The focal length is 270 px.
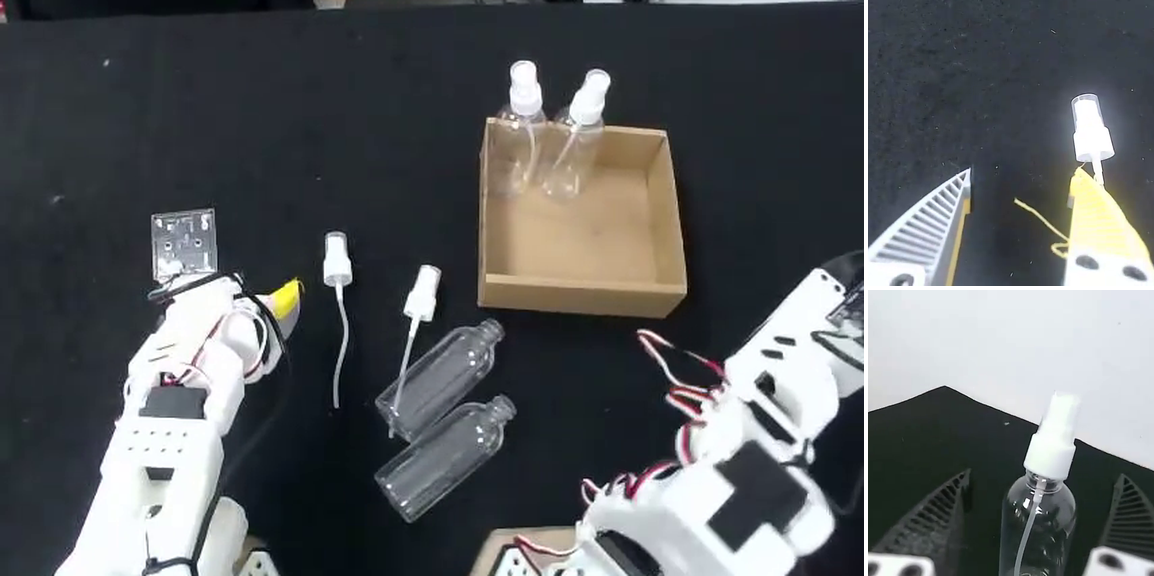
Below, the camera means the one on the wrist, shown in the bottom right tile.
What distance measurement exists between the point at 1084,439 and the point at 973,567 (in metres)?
0.242

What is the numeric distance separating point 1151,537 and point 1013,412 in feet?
1.209

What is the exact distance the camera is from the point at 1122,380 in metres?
0.324

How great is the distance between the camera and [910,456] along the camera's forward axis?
308 millimetres

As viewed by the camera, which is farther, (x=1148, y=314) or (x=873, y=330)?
(x=873, y=330)

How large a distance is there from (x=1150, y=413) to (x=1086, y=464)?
0.095 metres

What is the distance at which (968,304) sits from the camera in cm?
39.8

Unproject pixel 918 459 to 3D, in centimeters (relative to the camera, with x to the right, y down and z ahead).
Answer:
(-10.6, 3.0, 30.6)

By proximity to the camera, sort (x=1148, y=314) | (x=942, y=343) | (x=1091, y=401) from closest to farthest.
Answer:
(x=1148, y=314) < (x=1091, y=401) < (x=942, y=343)

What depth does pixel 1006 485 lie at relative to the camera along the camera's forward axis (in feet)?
0.938

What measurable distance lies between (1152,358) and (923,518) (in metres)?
0.291

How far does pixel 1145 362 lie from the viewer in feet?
0.985

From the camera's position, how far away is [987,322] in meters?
0.395

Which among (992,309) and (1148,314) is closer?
(1148,314)

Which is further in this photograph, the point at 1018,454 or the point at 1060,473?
the point at 1018,454

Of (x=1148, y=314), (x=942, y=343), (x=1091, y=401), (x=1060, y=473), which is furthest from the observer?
(x=942, y=343)

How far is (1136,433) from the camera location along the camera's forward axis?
0.343 metres

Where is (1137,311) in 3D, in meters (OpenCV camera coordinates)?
(0.129, -0.125, 0.280)

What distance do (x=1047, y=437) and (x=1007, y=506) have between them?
47mm

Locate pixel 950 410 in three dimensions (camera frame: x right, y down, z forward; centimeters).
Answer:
(-9.3, -3.4, 41.0)

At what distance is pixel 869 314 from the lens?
1.797 feet

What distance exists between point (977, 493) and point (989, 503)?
0.018 metres

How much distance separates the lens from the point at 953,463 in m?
0.308
